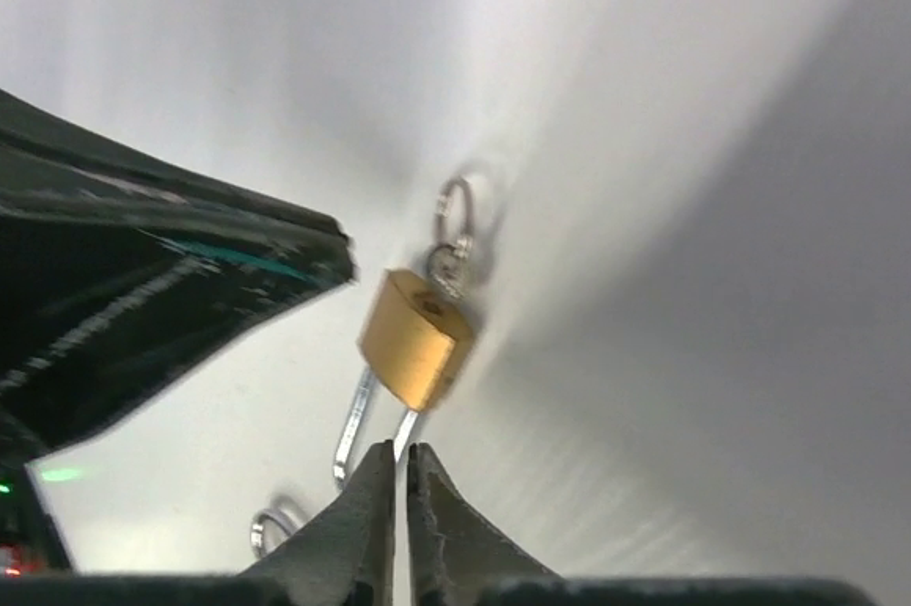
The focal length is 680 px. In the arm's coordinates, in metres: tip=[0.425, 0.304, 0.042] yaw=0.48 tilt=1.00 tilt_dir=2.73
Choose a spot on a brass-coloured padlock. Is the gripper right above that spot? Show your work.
Brass-coloured padlock: at (417, 341)
Spot straight below the gripper: (492, 429)
Error right in the image ≈ -0.015 m
Error up in the image ≈ 0.023 m
Image right, in the arm's axes = (cos(yaw), sin(yaw)) = (cos(0.48), sin(0.48)) = (0.887, 0.462)
Image up, in the arm's axes = (-sin(yaw), cos(yaw)) = (-0.462, 0.887)
Move = error right × image right + error up × image up = -0.015 × (0.887, 0.462) + 0.023 × (-0.462, 0.887) = (-0.024, 0.013) m
Target = tip + move = (0.425, 0.304) + (-0.024, 0.013) = (0.401, 0.317) m
Length of the move = √((-0.024)² + 0.013²) = 0.027 m
Lined up (within 0.02 m)? 0.027 ≥ 0.02, so no
